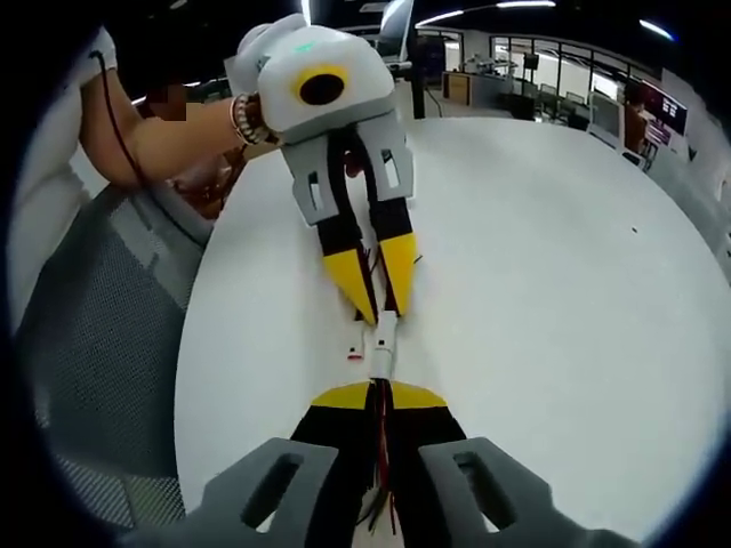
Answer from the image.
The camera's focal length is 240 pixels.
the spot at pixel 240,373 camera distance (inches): 6.0
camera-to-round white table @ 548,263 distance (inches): 7.2
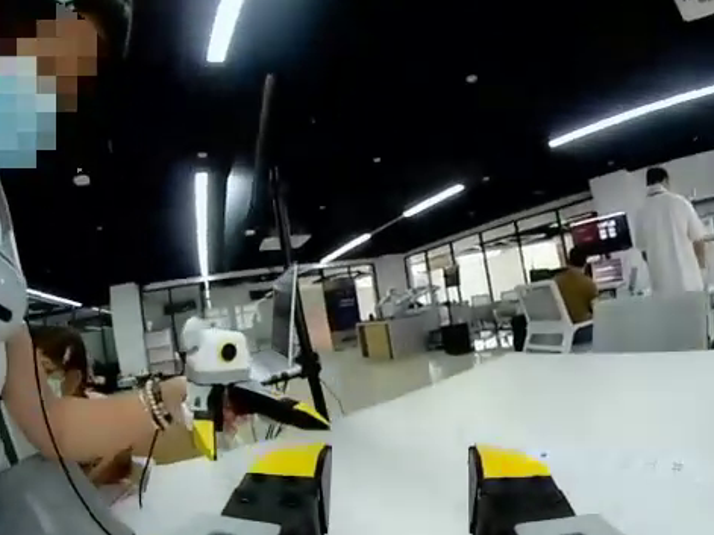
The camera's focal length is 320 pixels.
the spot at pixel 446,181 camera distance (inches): 174.4
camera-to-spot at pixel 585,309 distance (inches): 72.3
